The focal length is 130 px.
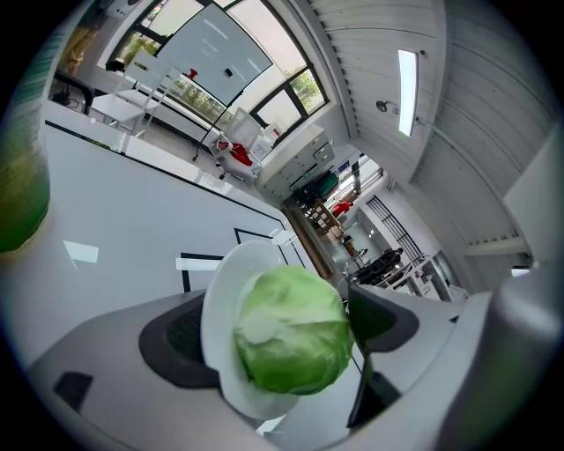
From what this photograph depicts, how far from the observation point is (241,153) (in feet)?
4.613

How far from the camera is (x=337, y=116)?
2437 millimetres

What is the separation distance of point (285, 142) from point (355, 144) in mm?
2010

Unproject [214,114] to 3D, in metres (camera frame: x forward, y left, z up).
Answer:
(1.710, 1.172, 1.870)

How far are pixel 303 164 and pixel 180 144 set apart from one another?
2.268m

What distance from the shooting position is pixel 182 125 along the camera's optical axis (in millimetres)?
1332

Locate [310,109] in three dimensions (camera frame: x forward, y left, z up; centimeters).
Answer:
(236.2, -59.2, 256.3)

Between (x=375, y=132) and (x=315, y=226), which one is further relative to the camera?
(x=315, y=226)

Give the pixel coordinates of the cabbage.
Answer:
(291, 330)

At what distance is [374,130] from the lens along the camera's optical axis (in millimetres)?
2254

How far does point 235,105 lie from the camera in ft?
5.790

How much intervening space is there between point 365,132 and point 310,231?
2874 millimetres

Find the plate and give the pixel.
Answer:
[221,309]

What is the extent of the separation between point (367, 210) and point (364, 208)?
17.8 cm

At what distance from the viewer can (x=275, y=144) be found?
274.9 cm

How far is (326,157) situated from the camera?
277.0 centimetres

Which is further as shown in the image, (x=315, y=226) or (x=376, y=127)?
(x=315, y=226)

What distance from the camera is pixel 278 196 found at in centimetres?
318.4
